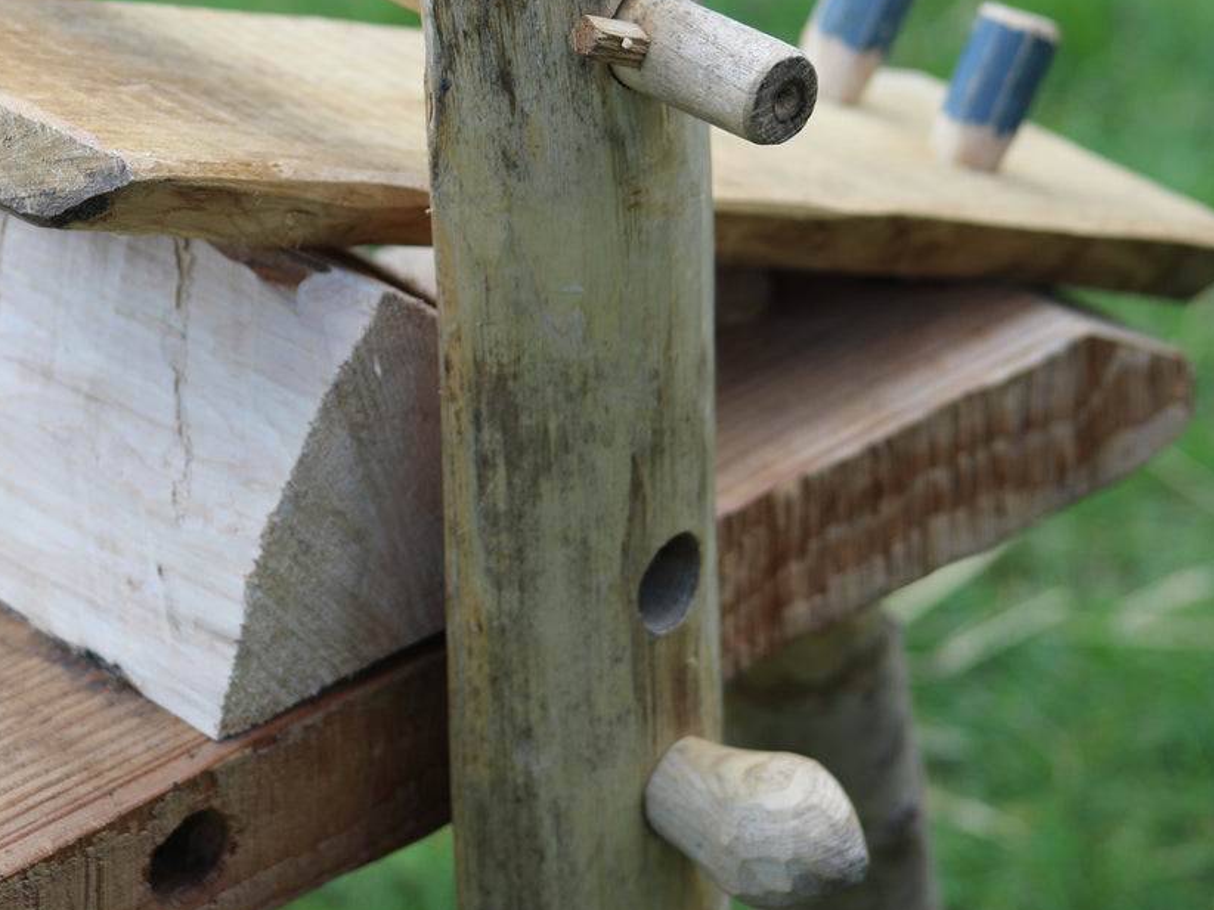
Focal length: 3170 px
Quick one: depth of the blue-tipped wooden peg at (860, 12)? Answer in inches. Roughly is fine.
I'd say 41 in.
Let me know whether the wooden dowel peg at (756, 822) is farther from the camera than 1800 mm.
no
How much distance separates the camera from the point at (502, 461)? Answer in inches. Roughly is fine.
Estimated at 30 in.
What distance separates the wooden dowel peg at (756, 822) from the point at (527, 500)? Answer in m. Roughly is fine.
~0.10 m
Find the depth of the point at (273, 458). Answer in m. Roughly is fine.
The depth is 0.78 m.
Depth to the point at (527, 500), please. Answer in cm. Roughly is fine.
That's 77 cm.
